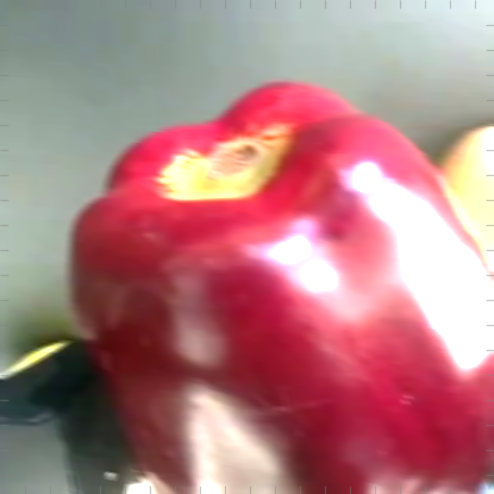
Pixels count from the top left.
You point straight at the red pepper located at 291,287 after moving 0.3 inches left and 1.2 inches up.
